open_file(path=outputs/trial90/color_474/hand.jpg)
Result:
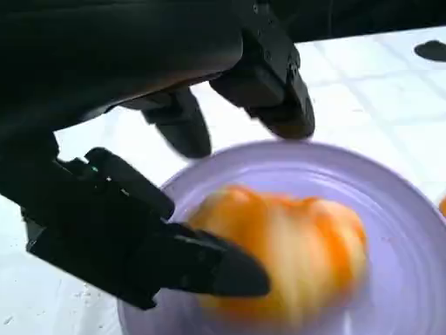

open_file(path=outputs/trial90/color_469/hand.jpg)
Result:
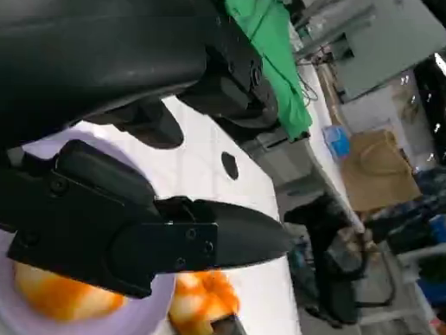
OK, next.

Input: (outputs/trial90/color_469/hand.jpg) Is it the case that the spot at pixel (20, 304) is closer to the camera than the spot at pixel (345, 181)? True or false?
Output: true
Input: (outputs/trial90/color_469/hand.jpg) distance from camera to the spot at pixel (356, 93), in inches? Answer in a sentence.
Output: The scene depth at the spot at pixel (356, 93) is 48.5 in.
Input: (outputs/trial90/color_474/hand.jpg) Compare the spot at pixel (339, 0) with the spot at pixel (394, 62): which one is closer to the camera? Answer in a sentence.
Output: In the comparison between the spot at pixel (339, 0) and the spot at pixel (394, 62), the closer to the camera is the spot at pixel (394, 62).
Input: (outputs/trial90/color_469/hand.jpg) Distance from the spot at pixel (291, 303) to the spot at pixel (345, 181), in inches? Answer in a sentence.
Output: The distance from the spot at pixel (345, 181) to the spot at pixel (291, 303) is 31.7 in.
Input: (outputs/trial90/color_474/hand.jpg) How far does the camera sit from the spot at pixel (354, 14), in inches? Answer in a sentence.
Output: Looking through the camera, the spot at pixel (354, 14) is about 26.7 in away.
